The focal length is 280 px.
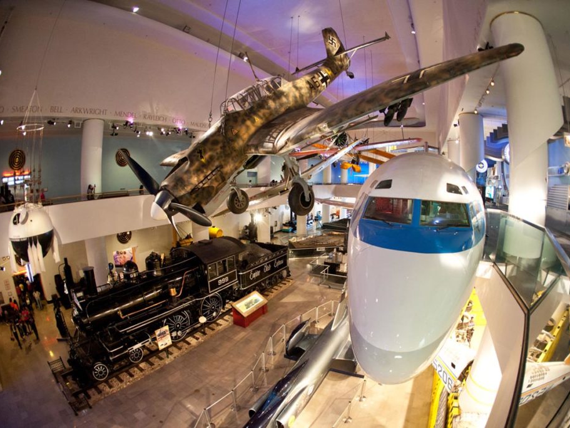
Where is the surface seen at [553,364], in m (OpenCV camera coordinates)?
(2.69, 1.50, 2.65)

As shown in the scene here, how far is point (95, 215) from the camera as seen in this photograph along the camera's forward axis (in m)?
11.6

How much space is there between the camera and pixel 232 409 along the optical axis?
723 centimetres

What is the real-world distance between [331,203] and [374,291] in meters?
17.2

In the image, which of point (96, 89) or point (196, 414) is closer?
point (196, 414)

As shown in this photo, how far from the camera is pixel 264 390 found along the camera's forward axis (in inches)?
310

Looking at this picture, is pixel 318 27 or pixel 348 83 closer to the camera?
pixel 318 27

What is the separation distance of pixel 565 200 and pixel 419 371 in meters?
12.1

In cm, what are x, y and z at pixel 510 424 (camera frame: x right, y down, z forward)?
(188, 175, 222)

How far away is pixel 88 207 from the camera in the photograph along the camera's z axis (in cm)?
1137

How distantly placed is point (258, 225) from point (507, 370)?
69.5 feet

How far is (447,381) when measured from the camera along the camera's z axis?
20.1 ft

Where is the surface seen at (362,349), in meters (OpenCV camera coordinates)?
(0.93, 1.61, 3.27)

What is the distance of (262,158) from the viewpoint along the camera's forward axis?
1004 centimetres

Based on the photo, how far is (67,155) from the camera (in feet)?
57.3

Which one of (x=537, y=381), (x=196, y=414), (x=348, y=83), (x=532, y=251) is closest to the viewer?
(x=537, y=381)

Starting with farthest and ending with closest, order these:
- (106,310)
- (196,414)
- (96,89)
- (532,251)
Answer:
1. (96,89)
2. (106,310)
3. (196,414)
4. (532,251)

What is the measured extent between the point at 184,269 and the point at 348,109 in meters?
8.32

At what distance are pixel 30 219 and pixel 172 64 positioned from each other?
9.66m

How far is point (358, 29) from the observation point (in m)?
13.8

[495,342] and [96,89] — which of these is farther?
[96,89]

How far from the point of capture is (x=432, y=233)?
338 cm

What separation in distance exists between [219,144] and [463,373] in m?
9.16
